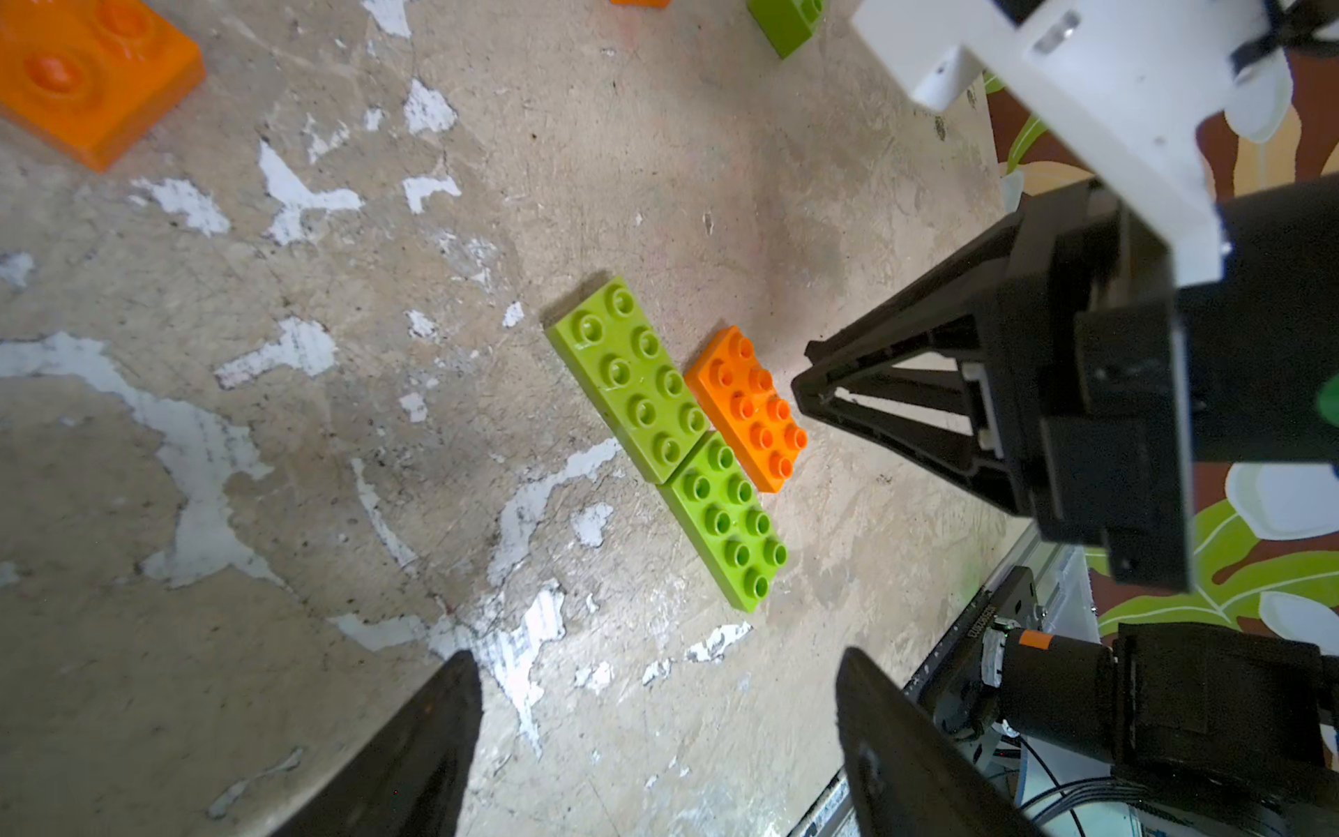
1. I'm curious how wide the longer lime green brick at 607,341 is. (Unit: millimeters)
32 millimeters
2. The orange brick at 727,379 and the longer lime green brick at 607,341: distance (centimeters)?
5.7 centimeters
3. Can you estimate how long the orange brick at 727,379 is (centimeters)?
6.6 centimeters
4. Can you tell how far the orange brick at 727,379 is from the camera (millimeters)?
191 millimeters
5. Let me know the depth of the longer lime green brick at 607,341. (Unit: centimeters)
15.6 centimeters
